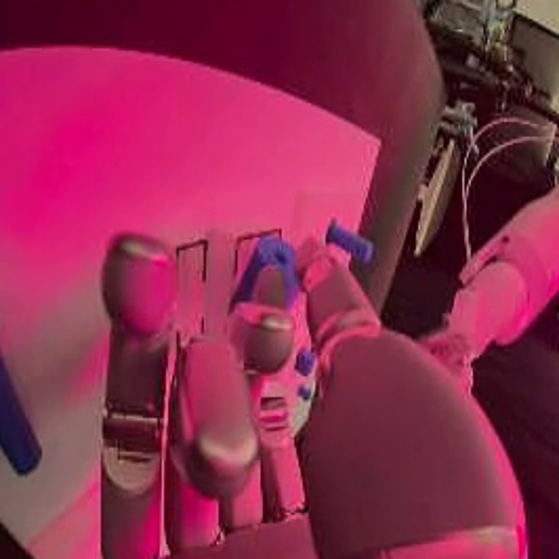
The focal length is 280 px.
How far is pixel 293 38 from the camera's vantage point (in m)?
0.152

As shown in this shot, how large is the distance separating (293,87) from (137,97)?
0.333ft

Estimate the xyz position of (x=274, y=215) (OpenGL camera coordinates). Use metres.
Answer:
(-0.004, 0.036, -0.195)

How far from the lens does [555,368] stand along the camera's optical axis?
5.012 feet

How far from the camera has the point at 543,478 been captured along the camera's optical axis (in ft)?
2.718

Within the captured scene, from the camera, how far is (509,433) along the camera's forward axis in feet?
3.379

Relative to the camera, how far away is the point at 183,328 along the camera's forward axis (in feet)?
0.471

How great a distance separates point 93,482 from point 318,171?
9.17 inches

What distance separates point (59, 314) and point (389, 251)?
57.7 cm

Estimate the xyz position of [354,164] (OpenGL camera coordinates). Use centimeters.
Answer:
(7.3, 9.5, -27.5)

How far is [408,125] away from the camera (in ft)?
1.283

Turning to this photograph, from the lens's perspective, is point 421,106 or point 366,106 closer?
point 366,106

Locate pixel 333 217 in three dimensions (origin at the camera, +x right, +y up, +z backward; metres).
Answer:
(0.052, 0.049, -0.273)

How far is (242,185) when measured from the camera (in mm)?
162

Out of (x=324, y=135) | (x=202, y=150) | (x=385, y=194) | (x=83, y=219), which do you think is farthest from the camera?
(x=385, y=194)

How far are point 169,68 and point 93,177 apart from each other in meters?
0.046

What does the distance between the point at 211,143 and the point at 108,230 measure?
5.9 cm

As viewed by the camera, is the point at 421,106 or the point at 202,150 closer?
the point at 202,150

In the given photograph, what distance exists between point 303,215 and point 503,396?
170.4cm

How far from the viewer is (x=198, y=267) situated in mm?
138

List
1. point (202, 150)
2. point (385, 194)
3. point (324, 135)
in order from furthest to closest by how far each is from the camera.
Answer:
point (385, 194) > point (324, 135) > point (202, 150)

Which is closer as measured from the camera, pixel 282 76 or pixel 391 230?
pixel 282 76

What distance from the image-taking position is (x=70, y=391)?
0.104 m
